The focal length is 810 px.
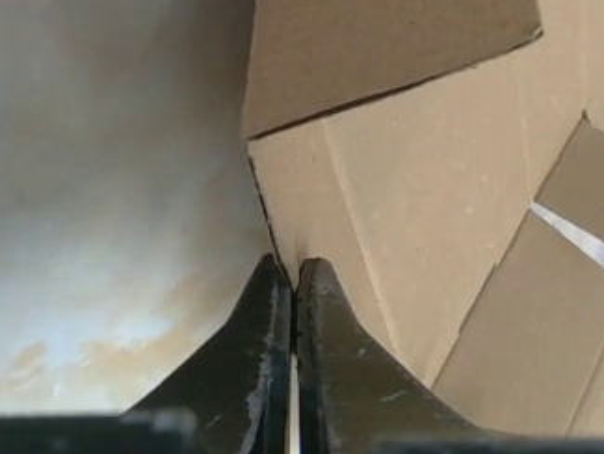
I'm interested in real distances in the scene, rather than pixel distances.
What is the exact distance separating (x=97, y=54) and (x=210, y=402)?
0.269 ft

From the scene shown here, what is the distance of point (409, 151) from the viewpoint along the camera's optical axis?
0.210 m

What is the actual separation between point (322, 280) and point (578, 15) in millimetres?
203

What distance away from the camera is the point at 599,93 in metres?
0.330

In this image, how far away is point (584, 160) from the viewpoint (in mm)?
310

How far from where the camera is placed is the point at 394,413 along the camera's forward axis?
8.1 cm

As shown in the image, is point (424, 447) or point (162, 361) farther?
point (162, 361)

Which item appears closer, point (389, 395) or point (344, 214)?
point (389, 395)

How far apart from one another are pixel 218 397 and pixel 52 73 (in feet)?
0.251

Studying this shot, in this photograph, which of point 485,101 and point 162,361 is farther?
point 485,101

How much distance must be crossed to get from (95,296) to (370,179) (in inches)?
2.81

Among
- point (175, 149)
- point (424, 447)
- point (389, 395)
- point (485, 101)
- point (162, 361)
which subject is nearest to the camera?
point (424, 447)

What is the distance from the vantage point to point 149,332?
0.590 feet

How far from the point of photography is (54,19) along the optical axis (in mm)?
133

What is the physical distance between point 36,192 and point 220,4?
0.052 m

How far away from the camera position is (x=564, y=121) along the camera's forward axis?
305mm

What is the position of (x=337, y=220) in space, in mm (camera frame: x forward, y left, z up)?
(184, -8, 2)

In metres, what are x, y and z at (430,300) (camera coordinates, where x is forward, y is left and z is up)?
(0.238, -0.038, -0.021)

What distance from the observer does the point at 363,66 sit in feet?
0.380

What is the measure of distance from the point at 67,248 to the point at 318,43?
0.066 m

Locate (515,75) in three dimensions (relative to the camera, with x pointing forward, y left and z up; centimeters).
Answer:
(25.9, -6.9, 4.9)

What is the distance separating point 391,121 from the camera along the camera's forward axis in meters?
0.197

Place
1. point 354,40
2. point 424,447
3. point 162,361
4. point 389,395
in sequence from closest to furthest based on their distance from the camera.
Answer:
point 424,447 < point 389,395 < point 354,40 < point 162,361
